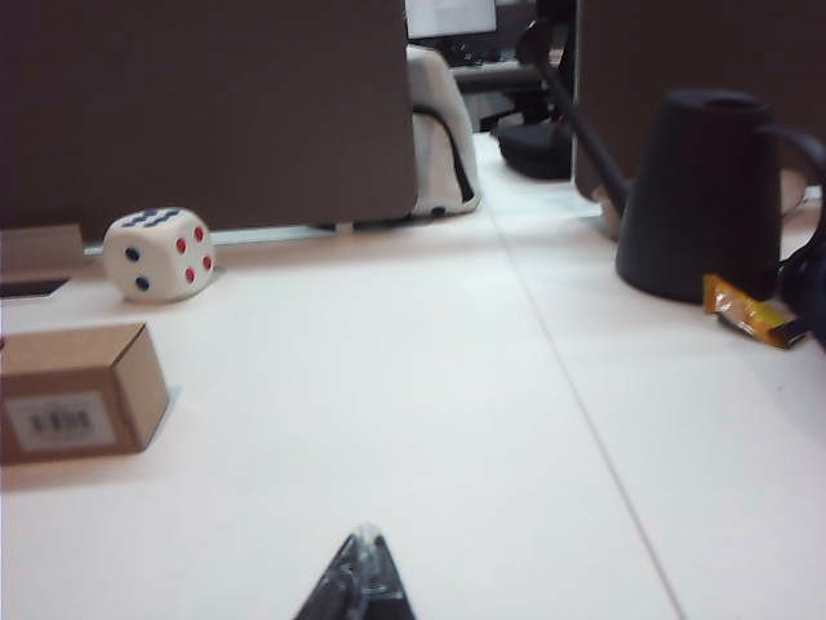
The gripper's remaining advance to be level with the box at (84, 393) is 219 mm.
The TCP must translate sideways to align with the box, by 205 mm to the left.
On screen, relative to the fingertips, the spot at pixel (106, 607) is lower.
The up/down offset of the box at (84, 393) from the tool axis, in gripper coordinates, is 155 mm down.
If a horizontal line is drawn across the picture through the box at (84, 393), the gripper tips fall below it.
